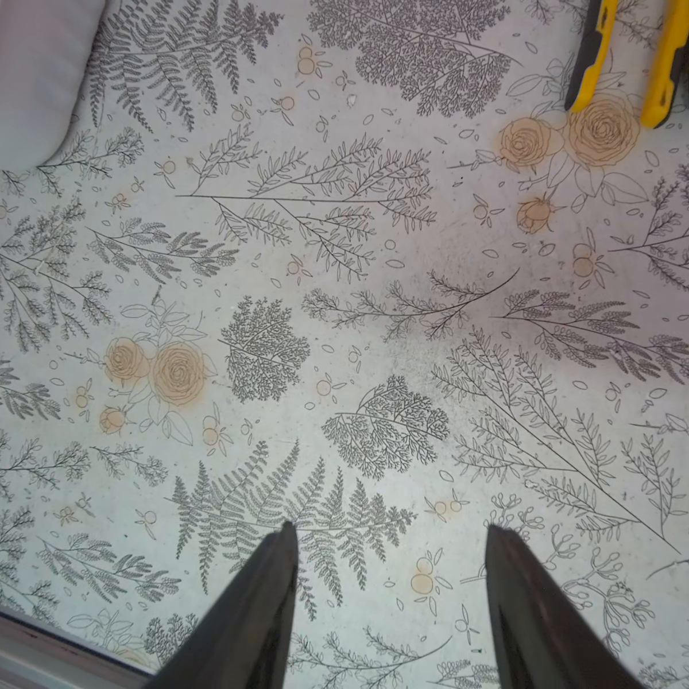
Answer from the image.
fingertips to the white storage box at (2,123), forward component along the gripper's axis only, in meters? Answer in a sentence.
Along the tool axis, the white storage box at (2,123) sits beyond the tool tip by 0.186 m.
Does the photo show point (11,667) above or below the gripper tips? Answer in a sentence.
Point (11,667) appears below the gripper tips in the photo.
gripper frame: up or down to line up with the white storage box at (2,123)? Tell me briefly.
The gripper should go up.
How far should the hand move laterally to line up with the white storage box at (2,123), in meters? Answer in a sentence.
Compared with the fingertips, the white storage box at (2,123) sits off to the side by 0.224 m to the left.
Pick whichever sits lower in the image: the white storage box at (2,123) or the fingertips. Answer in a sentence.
In the image, the fingertips appear lower than the white storage box at (2,123).
